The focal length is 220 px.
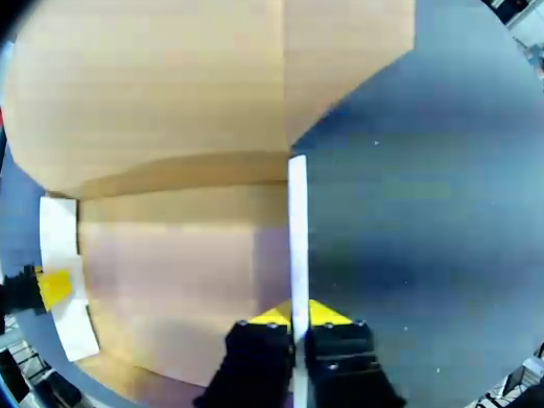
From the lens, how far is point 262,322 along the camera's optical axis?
7.4cm

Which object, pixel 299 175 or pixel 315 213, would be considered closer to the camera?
pixel 299 175

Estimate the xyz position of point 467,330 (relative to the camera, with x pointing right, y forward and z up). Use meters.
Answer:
(0.149, 0.096, -0.098)

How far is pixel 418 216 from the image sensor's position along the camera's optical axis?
0.110 meters

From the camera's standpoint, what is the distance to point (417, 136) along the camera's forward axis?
0.377ft

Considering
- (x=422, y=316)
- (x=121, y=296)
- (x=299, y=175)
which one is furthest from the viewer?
(x=121, y=296)

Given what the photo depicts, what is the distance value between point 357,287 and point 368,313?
0.019m

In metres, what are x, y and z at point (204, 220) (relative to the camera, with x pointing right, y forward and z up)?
(-0.038, 0.119, -0.009)

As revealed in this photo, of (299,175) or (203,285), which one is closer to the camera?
(299,175)

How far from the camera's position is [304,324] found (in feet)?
0.238

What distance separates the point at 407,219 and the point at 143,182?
0.492 ft

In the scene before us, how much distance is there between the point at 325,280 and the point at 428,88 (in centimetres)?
15.9

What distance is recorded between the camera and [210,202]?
11.8cm

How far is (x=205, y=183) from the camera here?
0.357 feet

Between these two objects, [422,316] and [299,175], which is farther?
[422,316]

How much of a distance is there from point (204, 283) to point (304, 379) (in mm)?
75

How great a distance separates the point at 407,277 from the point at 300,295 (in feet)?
0.257

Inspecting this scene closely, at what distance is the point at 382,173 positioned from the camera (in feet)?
0.378

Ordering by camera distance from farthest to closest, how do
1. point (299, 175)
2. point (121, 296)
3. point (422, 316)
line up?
point (121, 296), point (422, 316), point (299, 175)

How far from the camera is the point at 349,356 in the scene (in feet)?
0.183

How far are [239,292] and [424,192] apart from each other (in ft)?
0.412

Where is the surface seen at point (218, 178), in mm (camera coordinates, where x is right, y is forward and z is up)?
(-26, 103, 12)

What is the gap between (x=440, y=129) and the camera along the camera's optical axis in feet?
0.373
